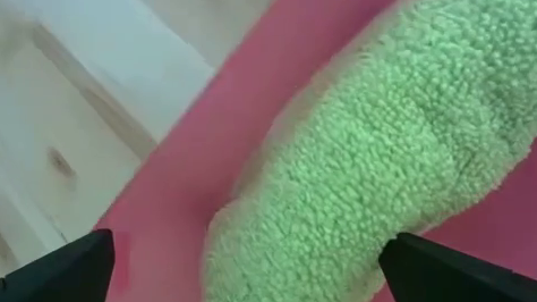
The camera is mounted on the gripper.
Is the horizontal gap from the lime green towel at pixel [411, 139] to the right edge bigger than half the image width? no
A vertical line starts at the photo's centre and slides sideways. To cross the lime green towel at pixel [411, 139] before reaching a side edge, which way should it slide, right or left? right
